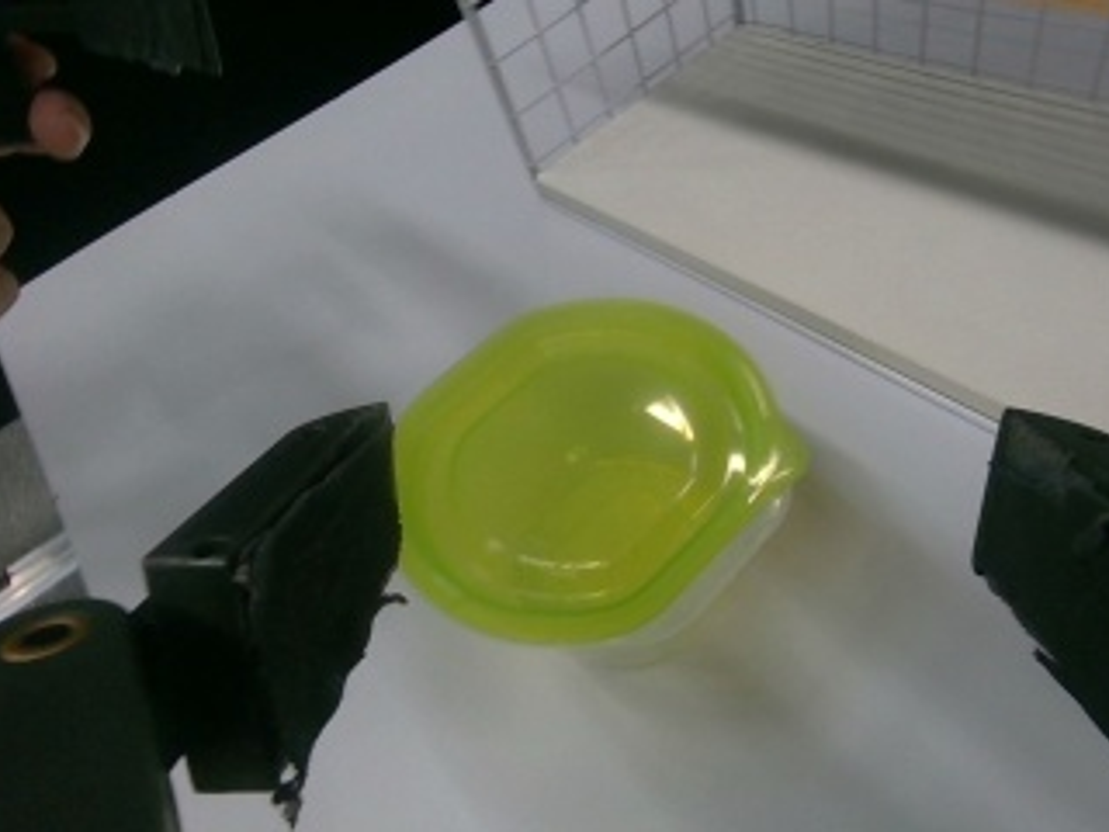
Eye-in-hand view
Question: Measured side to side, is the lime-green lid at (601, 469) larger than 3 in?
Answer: yes

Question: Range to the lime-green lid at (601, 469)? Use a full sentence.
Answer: The lime-green lid at (601, 469) has a depth from the camera of 7.9 in.

